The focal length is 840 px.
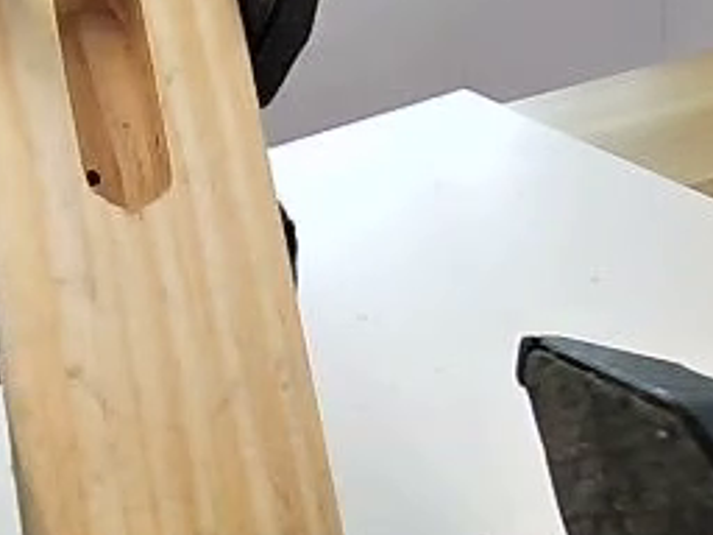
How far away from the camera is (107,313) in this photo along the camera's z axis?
0.109 meters

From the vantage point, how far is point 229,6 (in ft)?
0.415

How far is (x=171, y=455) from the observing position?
10.5 centimetres

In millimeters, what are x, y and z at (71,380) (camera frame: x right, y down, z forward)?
(-37, 15, 105)

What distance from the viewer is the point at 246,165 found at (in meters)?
0.120

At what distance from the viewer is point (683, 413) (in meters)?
0.074

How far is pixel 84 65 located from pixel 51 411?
0.053m

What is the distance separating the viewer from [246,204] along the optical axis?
118 mm

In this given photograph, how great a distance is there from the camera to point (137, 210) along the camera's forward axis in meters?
0.117

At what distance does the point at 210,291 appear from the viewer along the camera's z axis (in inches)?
4.47

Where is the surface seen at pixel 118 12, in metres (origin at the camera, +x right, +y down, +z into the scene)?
(-0.036, -0.038, 0.127)

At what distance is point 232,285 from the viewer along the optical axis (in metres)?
0.114

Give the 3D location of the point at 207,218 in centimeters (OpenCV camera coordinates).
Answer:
(-2.1, -0.7, 11.7)
